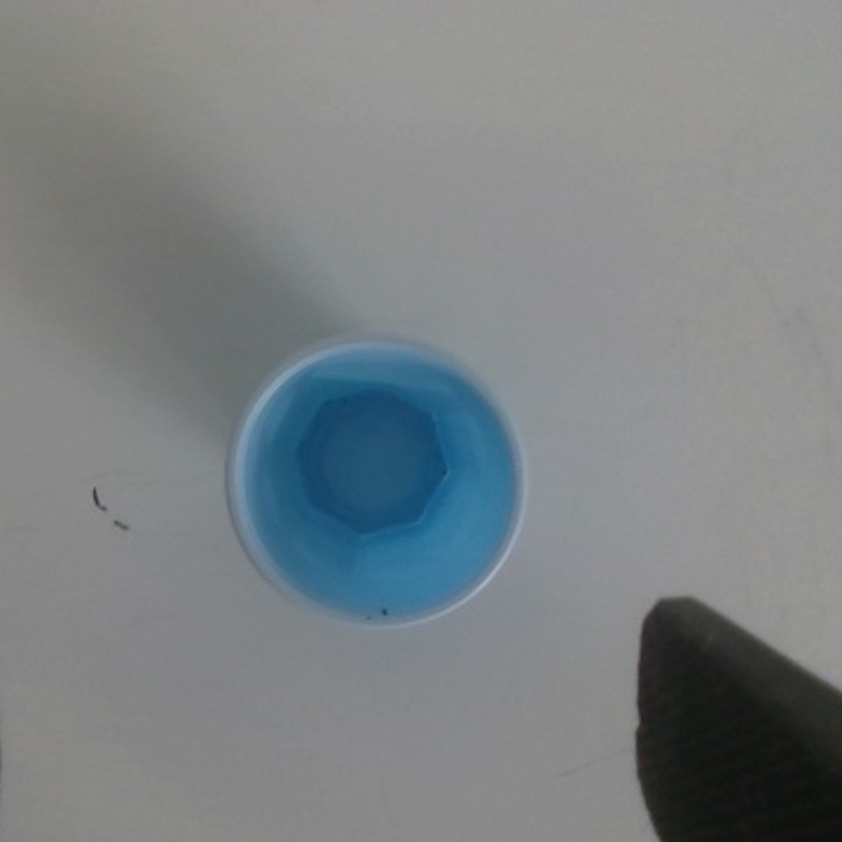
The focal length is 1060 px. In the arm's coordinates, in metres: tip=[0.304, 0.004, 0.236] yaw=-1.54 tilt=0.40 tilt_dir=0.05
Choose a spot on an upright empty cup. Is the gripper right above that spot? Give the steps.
Upright empty cup: pixel (375, 482)
Where the gripper would land: (317, 543)
Gap right in the image ~ 0.020 m
Gap up in the image ~ 0.018 m
Image right, in the arm's axes = (cos(yaw), sin(yaw)) = (cos(-1.54), sin(-1.54)) = (0.031, -1.000)
Image up, in the arm's axes = (-sin(yaw), cos(yaw)) = (1.000, 0.031)
Move = gap right * image right + gap up * image up = 0.020 * (0.031, -1.000) + 0.018 * (1.000, 0.031) = (0.019, -0.019) m
Goal = tip + move = (0.304, 0.004) + (0.019, -0.019) = (0.323, -0.015) m
Length of the move = sqrt(0.019**2 + (-0.019)**2) = 0.027 m
Lined up (within 0.02 m)? 0.027 >= 0.02, so no
